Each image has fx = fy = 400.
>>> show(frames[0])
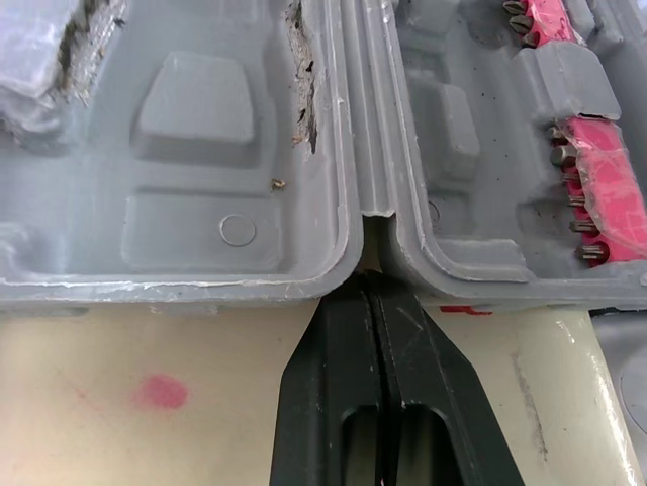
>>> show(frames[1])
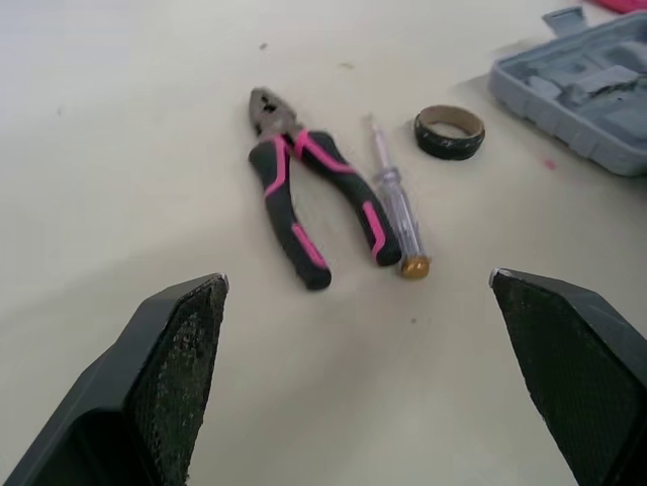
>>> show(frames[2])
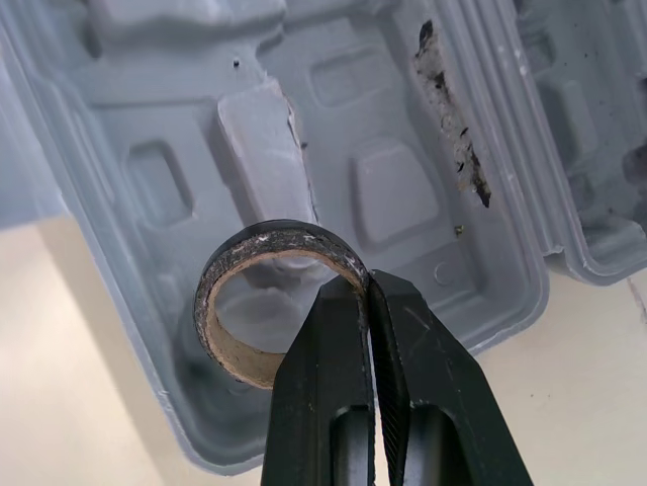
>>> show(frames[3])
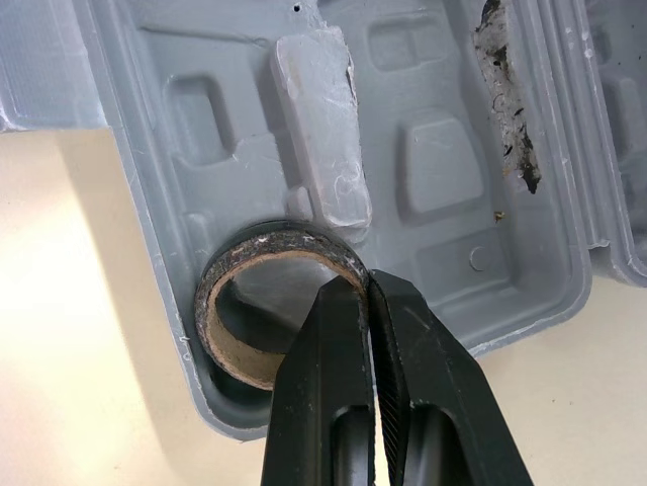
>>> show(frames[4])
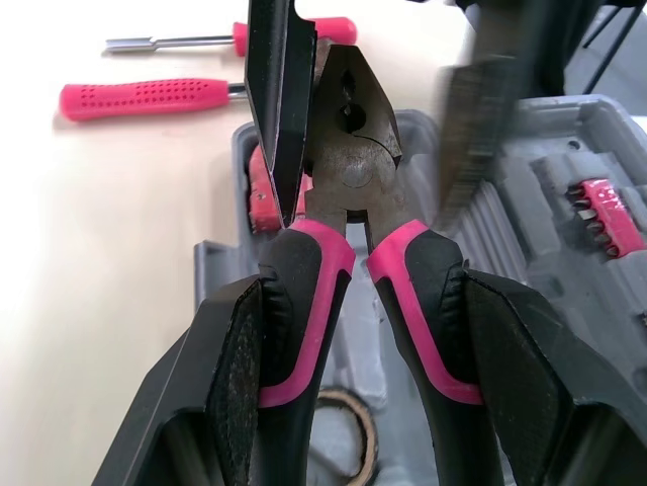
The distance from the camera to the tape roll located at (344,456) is 0.158 meters.
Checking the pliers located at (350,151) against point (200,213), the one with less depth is the pliers located at (350,151).
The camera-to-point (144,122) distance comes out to 0.253 meters.
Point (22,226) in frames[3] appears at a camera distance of 0.101 meters.
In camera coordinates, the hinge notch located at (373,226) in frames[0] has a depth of 0.085 meters.
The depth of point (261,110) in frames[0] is 0.097 meters.
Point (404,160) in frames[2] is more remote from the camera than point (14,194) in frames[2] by 0.032 meters.
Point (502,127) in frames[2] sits 0.118 meters from the camera.
